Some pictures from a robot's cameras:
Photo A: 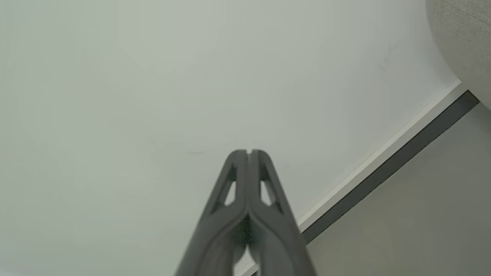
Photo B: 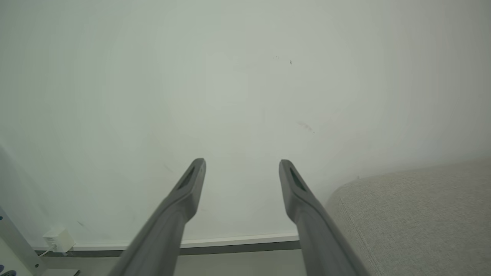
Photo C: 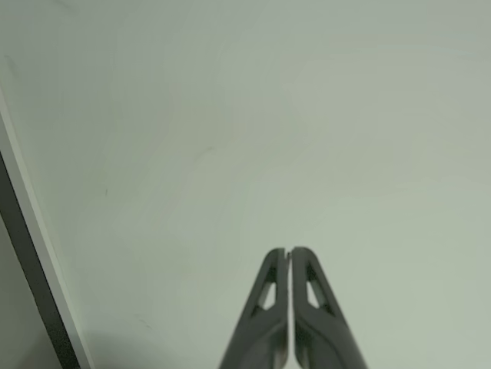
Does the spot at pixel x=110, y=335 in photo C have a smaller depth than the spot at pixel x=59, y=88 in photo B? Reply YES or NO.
NO

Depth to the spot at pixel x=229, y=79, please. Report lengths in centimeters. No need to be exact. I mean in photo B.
47

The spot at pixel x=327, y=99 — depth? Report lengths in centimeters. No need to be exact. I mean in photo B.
46

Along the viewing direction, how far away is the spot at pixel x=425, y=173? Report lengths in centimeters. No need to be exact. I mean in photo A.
66

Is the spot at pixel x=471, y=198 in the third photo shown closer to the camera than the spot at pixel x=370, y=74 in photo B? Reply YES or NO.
NO

